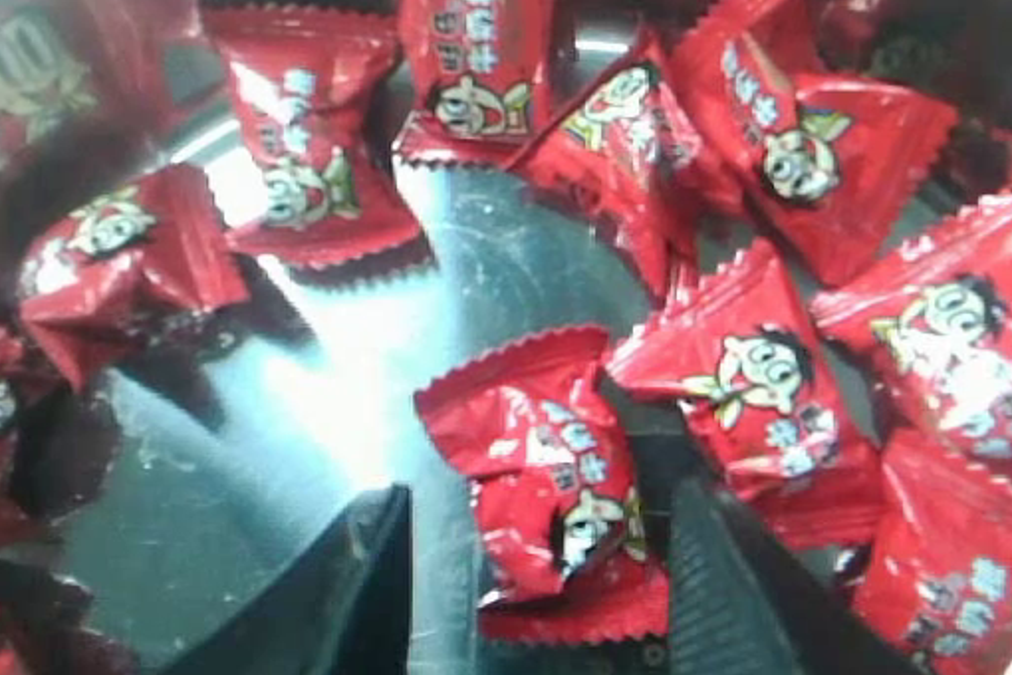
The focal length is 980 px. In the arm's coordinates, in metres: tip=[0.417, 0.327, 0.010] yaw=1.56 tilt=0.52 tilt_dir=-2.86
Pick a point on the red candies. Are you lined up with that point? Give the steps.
Red candies: at (550, 497)
Going straight down, the gripper lands at: (554, 543)
Gap right in the image ≈ -0.001 m
Gap up in the image ≈ 0.006 m
Image right, in the arm's axes = (cos(yaw), sin(yaw)) = (cos(1.56), sin(1.56)) = (0.011, 1.000)
Image up, in the arm's axes = (-sin(yaw), cos(yaw)) = (-1.000, 0.011)
Move = gap right × image right + gap up × image up = -0.001 × (0.011, 1.000) + 0.006 × (-1.000, 0.011) = (-0.006, -0.001) m
New position = tip + move = (0.417, 0.327) + (-0.006, -0.001) = (0.411, 0.326) m
Distance to move = √((-0.006)² + (-0.001)²) = 0.006 m
Lined up (within 0.02 m)? 0.006 < 0.02, so yes
